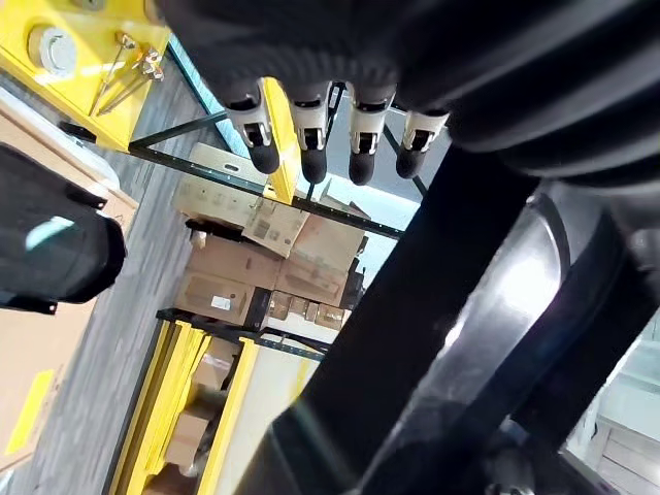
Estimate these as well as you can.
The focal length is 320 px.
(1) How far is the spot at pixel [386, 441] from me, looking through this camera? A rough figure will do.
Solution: Its depth is about 9 cm.
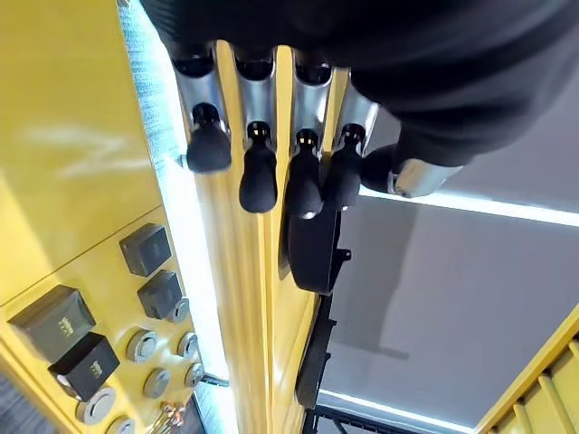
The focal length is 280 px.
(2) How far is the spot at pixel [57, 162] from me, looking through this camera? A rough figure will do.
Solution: Its depth is about 48 cm.
